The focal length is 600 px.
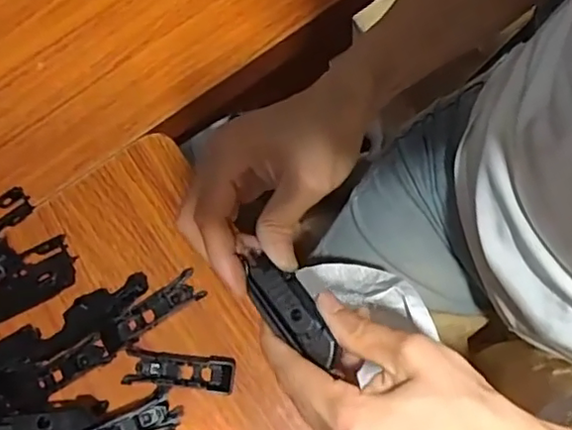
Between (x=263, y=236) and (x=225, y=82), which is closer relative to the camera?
(x=263, y=236)

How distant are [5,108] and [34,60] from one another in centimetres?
4.1

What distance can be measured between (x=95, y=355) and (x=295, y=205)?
0.169 meters

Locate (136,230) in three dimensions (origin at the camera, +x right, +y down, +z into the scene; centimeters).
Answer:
(-9.9, 1.0, 39.3)

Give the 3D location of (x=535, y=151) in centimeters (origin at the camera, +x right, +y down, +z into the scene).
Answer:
(14.3, -3.6, 34.0)

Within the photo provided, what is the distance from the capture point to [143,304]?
375 mm

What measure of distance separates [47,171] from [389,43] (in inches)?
9.70

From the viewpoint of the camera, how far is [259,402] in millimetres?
359

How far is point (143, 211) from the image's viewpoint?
0.397 meters

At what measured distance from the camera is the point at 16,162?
418mm

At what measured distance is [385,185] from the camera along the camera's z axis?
20.15 inches

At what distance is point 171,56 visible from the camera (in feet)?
1.393

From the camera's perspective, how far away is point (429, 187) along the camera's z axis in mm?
486

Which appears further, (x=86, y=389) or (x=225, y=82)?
(x=225, y=82)

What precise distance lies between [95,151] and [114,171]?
2.5 centimetres

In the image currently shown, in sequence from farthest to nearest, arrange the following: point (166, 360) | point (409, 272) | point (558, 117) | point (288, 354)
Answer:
point (409, 272) → point (166, 360) → point (558, 117) → point (288, 354)

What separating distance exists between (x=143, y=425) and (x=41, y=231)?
0.148 metres

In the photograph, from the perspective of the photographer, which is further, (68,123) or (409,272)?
(409,272)

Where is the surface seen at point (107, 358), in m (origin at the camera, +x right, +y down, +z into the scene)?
(-0.111, 0.089, 0.369)

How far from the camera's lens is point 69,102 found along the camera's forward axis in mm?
426

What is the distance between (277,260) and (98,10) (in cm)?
26.1

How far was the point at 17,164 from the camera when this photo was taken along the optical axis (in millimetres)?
418

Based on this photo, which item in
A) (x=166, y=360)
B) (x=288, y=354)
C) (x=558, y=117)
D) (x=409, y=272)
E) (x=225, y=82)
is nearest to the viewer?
(x=288, y=354)
